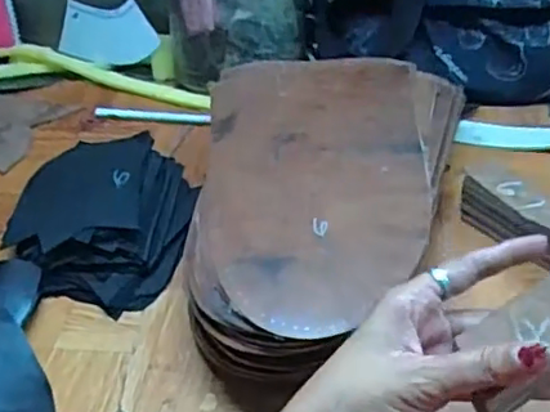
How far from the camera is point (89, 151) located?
2.065 feet

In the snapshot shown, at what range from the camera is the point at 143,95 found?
75.4cm

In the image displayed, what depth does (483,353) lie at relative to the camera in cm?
32.8

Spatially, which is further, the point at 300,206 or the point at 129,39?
the point at 129,39

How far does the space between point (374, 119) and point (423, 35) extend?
181 mm

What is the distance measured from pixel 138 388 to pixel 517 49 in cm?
46.8

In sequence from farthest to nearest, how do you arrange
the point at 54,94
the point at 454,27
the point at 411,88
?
the point at 54,94 → the point at 454,27 → the point at 411,88

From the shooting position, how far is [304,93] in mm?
600

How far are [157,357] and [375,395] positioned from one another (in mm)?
202

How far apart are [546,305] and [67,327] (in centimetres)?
33.2

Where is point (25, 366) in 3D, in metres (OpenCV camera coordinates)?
(-0.166, 0.107, 0.486)

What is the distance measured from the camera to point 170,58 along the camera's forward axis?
757 millimetres

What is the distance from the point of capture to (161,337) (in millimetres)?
506

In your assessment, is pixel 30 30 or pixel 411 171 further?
pixel 30 30

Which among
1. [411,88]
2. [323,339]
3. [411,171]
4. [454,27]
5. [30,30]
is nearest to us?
[323,339]

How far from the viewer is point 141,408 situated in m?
0.459

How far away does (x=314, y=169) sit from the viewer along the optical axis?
0.525 meters

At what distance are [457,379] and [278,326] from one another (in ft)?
0.376

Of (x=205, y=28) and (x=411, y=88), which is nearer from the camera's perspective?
(x=411, y=88)

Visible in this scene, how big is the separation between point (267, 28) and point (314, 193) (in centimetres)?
26.0

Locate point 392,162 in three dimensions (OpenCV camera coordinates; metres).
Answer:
(0.087, -0.032, 0.527)

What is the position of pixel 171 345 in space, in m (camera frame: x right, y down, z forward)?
(-0.071, 0.096, 0.500)

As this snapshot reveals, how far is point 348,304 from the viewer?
420 mm
